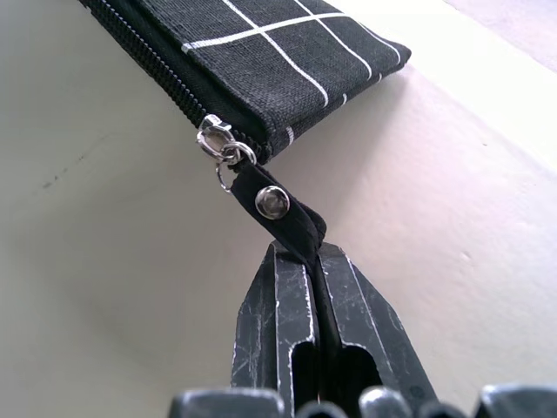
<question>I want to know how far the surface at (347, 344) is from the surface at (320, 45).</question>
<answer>4.2 inches.</answer>
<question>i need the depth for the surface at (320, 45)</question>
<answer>4.9 inches.</answer>
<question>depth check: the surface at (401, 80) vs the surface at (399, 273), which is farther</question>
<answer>The surface at (401, 80).</answer>
